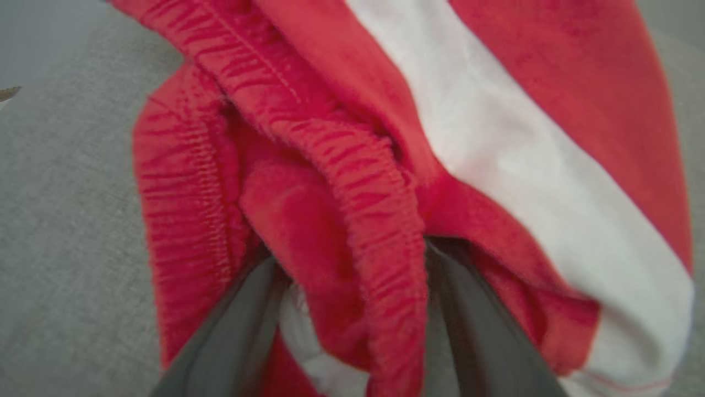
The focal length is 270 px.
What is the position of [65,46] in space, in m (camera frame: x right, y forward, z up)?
(-0.106, 0.091, 0.053)

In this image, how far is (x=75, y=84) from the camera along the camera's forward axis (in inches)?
3.38

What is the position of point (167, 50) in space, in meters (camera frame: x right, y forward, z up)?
(-0.066, 0.092, 0.050)

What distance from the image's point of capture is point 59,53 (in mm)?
90

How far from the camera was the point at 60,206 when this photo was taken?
0.08 metres

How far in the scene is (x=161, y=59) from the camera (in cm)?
9.1

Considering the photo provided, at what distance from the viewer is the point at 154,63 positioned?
9.1cm

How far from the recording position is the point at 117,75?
3.46 inches

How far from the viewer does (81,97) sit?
0.277ft

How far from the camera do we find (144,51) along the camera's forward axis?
0.301 ft

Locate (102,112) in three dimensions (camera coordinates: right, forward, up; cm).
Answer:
(-8.2, 8.4, 2.6)

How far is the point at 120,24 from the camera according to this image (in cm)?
9.5
